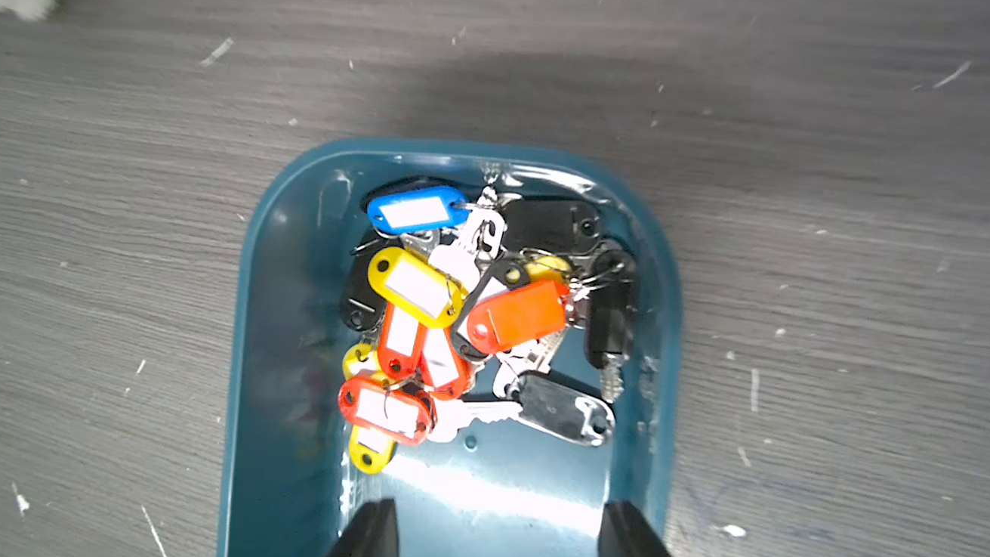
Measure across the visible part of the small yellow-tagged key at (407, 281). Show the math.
True span ~ 4.6 cm
Edge pixels: (373, 259), (458, 315)
Span in pixels = sqrt((458 - 373)**2 + (315 - 259)**2) = 102 px
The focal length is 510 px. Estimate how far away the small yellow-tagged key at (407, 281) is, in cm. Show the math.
Depth = focal length * true span / span in pixels = 510 * 4.6 / 102 = 23.0 cm
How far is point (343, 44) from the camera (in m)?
0.264
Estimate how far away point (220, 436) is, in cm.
28.9
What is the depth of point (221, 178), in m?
0.286
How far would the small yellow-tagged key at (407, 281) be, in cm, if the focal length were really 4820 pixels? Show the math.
Depth = focal length * true span / span in pixels = 4820 * 4.6 / 102 = 217.4 cm
